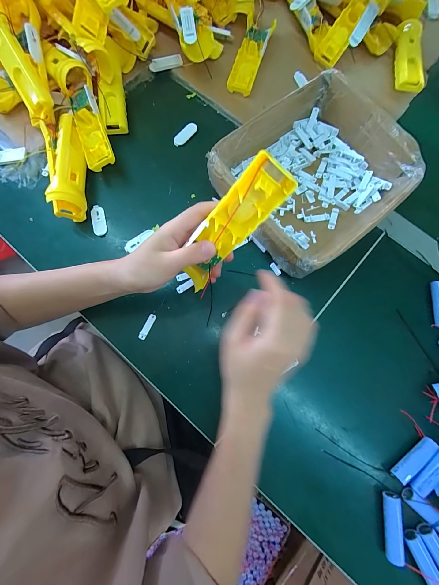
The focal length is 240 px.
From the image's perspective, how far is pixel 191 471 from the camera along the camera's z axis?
353mm

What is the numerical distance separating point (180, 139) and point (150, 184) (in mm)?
91

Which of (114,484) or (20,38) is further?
(20,38)

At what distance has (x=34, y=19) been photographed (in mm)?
371

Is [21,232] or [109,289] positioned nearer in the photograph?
[109,289]

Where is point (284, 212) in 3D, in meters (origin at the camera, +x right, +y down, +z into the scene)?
(0.098, -0.120, 0.370)

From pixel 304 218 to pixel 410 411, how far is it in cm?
30.1

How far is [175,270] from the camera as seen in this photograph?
249 millimetres

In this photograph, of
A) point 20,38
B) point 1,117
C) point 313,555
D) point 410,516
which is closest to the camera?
point 410,516

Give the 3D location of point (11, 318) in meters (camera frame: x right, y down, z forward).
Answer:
(-0.256, 0.033, 0.302)

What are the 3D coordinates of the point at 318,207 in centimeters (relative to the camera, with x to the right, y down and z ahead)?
(15.1, -13.0, 37.4)

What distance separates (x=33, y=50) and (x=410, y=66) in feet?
1.992

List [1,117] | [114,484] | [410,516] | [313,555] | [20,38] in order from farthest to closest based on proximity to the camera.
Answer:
[313,555] > [1,117] > [20,38] > [410,516] > [114,484]

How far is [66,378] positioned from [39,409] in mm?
130

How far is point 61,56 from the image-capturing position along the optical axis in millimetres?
381

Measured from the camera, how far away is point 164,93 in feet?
1.451

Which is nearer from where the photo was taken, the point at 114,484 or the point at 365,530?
the point at 114,484

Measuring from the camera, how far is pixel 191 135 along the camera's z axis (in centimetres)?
41.6

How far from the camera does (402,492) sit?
0.299 metres

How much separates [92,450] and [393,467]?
1.170 feet

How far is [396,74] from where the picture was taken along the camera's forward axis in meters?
0.422

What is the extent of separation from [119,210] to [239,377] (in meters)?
0.361

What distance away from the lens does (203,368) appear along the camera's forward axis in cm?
33.5
